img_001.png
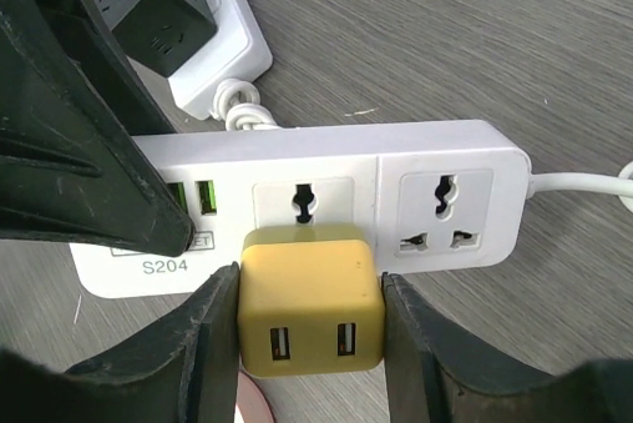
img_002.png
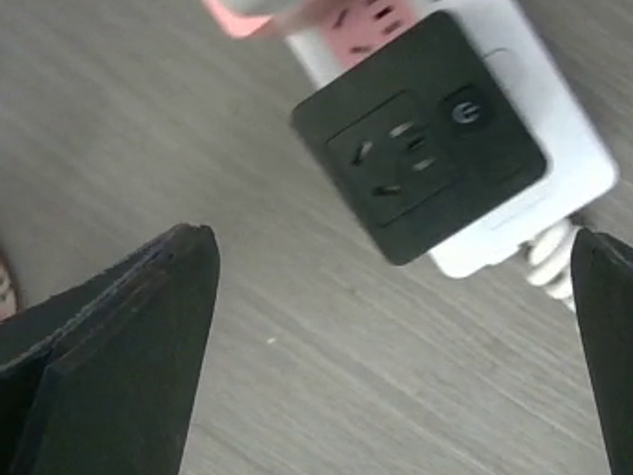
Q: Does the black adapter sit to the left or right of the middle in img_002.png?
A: right
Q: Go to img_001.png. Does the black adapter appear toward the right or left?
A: left
